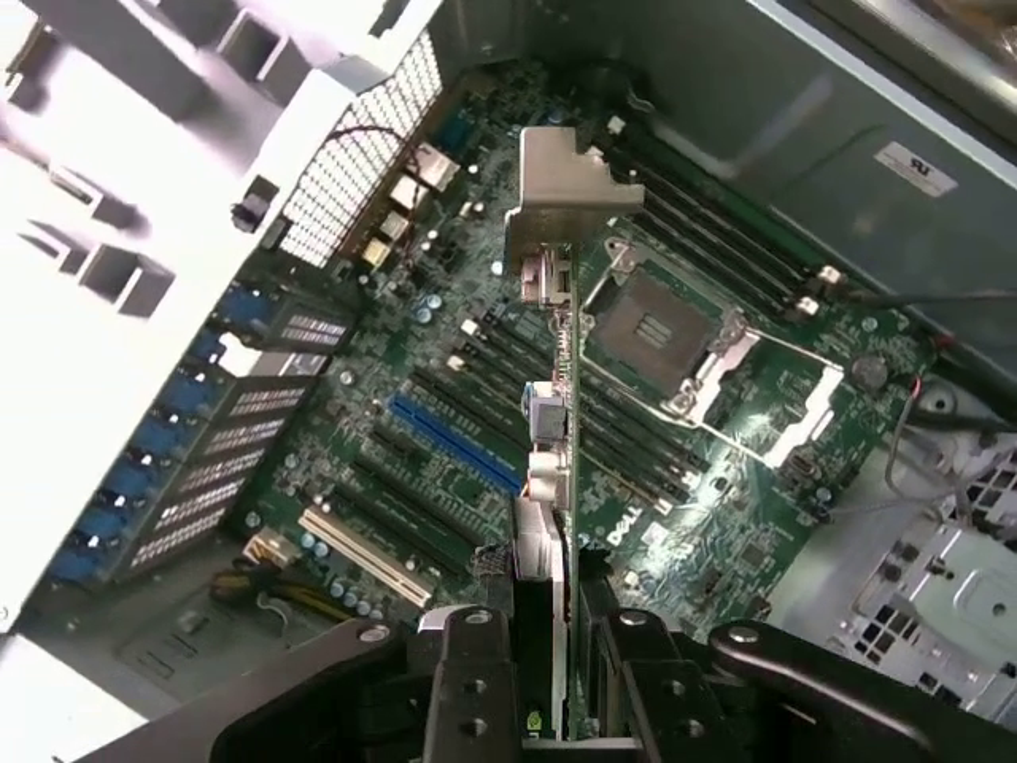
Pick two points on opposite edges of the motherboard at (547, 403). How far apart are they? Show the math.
True span ~ 30.4 cm
Endpoints: (341, 264), (788, 565)
Span in pixels = sqrt((788 - 341)**2 + (565 - 264)**2) = 539 px
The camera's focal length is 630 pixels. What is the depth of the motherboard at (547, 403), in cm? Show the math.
Depth = focal length * true span / span in pixels = 630 * 30.4 / 539 = 35.5 cm
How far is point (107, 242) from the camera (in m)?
0.376
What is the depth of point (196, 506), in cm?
30.7
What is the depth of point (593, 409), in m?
0.358
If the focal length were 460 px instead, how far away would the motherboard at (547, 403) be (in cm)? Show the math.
Depth = focal length * true span / span in pixels = 460 * 30.4 / 539 = 25.9 cm
